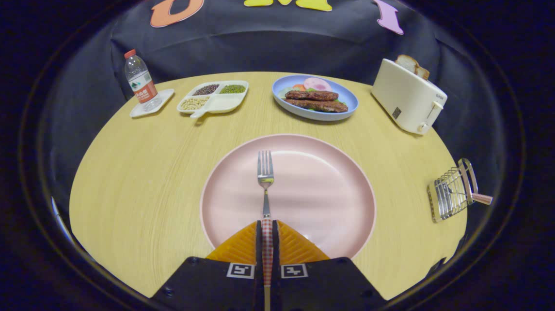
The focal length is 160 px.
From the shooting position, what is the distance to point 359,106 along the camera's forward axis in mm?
360

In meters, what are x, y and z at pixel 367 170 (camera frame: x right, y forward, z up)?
(0.149, 0.225, -0.027)

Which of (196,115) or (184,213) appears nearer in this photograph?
(184,213)

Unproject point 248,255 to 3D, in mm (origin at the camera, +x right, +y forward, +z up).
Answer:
(-19, 81, -76)

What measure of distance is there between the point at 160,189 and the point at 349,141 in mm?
337

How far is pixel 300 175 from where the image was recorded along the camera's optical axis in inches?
8.06

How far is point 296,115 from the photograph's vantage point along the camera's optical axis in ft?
1.011

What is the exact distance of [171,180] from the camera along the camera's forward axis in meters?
0.199

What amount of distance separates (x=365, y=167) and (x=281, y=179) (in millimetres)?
146

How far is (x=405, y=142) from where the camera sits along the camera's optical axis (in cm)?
27.9

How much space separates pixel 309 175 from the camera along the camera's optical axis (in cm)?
20.5

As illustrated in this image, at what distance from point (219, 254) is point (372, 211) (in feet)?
0.557

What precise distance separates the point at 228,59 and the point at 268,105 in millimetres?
420

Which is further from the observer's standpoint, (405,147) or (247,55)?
(247,55)

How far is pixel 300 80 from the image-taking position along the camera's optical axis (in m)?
0.385

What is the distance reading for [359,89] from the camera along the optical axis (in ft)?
1.453

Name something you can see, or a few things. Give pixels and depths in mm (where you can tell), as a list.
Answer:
- fork (265,182): 193 mm
- white toaster (407,102)
- water bottle (139,80)
- pink plate (327,191): 190 mm
- wire cutlery holder (450,194)
